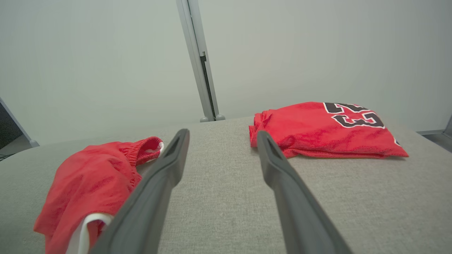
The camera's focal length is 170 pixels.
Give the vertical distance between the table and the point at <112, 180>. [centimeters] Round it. 7 cm
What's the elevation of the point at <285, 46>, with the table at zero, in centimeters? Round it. 11 cm
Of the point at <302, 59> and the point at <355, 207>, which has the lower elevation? the point at <355, 207>
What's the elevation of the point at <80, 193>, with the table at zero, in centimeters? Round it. 7 cm
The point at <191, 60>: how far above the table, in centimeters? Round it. 10 cm
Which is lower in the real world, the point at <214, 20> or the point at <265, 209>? the point at <265, 209>
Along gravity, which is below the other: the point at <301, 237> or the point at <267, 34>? the point at <301, 237>
